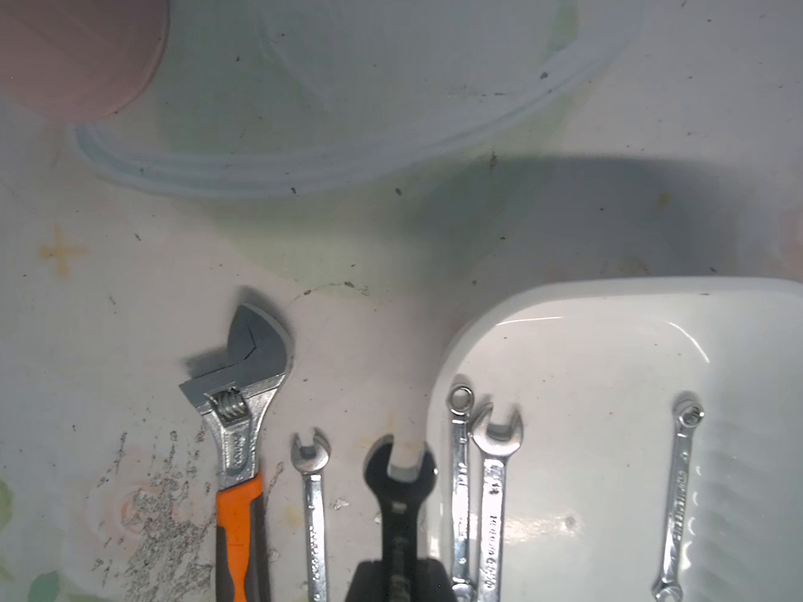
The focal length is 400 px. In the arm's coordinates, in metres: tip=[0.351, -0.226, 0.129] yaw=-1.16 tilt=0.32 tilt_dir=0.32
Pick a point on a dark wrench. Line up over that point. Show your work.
Dark wrench: pixel (399, 487)
Going straight down, the gripper lands at: (391, 401)
Offset right in the picture ≈ -0.001 m
Offset up in the picture ≈ 0.019 m, after correcting for the viewing angle (in raw pixels, the point is below the landing spot)
Picture right, in the arm's axes = (cos(yaw), sin(yaw)) = (cos(-1.16), sin(-1.16)) = (0.399, -0.917)
Picture up, in the arm's axes = (-sin(yaw), cos(yaw)) = (0.917, 0.399)
Move = offset right × picture right + offset up × picture up = -0.001 × (0.399, -0.917) + 0.019 × (0.917, 0.399) = (0.017, 0.008) m
New position = tip + move = (0.351, -0.226) + (0.017, 0.008) = (0.368, -0.218) m
Distance to move = √(0.017² + 0.008²) = 0.019 m
Lined up before the move (within 0.02 m)? 0.019 < 0.02, so yes
